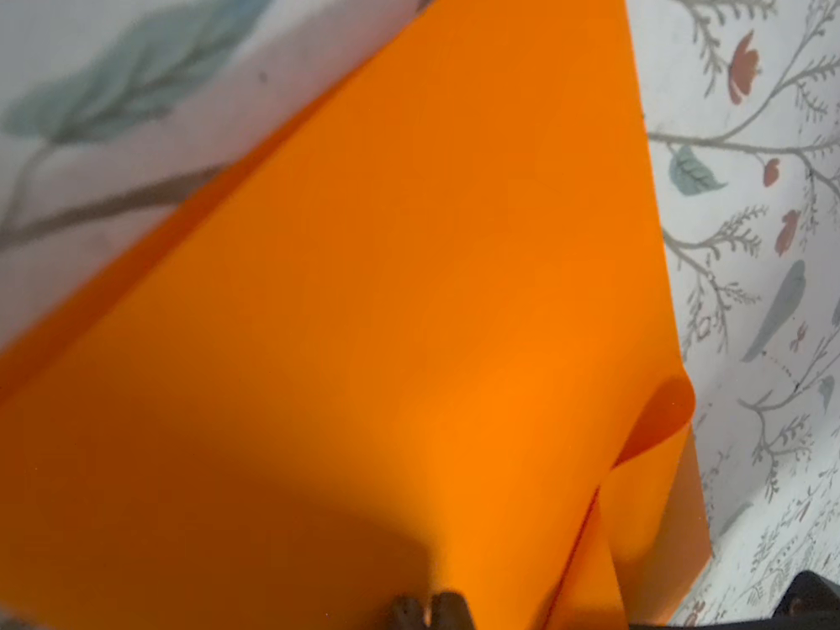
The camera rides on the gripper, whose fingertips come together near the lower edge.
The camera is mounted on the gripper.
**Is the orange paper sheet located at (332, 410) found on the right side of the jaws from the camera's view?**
No

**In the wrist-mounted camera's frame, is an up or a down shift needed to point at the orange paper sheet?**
In the camera picture, the jaws need to travel toward the orange paper sheet by going up.

